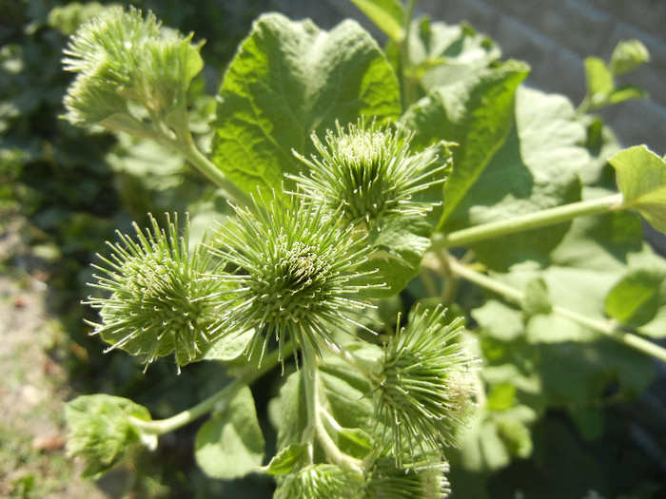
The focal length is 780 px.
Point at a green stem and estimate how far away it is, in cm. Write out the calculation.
Position in the image: (528, 221)
Edge pixels: (433, 244), (623, 199)
Size in pixels = √((623 - 433)² + (244 - 199)²) = 195 px
Real size ≈ 4.7 cm
Depth = focal length × real size / size in pixels = 780 × 4.7 / 195 = 18.8 cm
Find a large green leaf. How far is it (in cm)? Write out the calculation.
Position in the image: (296, 95)
Edge pixels: (212, 154), (372, 40)
Size in pixels = √((372 - 212)² + (154 - 40)²) = 196 px
Real size ≈ 4.9 cm
Depth = focal length × real size / size in pixels = 780 × 4.9 / 196 = 19.5 cm
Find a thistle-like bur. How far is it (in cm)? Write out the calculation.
Position in the image: (293, 276)
Edge pixels: (236, 207), (346, 331)
Size in pixels = √((346 - 236)² + (331 - 207)²) = 166 px
Real size ≈ 3.4 cm
Depth = focal length × real size / size in pixels = 780 × 3.4 / 166 = 16.0 cm
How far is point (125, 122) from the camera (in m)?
0.19
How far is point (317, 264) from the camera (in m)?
0.16
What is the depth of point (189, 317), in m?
0.16
